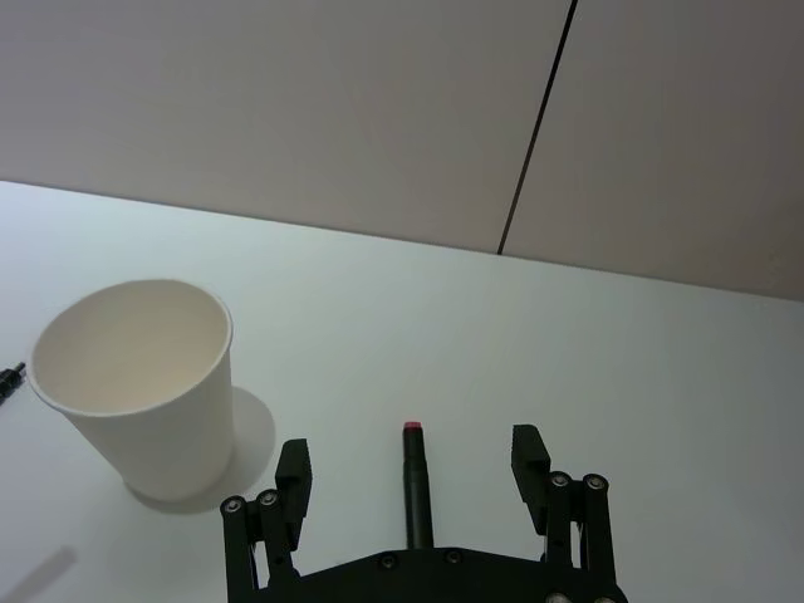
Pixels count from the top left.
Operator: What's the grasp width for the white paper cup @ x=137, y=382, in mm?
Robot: I'd put it at 86 mm.
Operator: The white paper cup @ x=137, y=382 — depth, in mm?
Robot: It's 286 mm away.
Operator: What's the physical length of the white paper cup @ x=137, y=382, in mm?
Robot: I'd put the white paper cup @ x=137, y=382 at 121 mm.
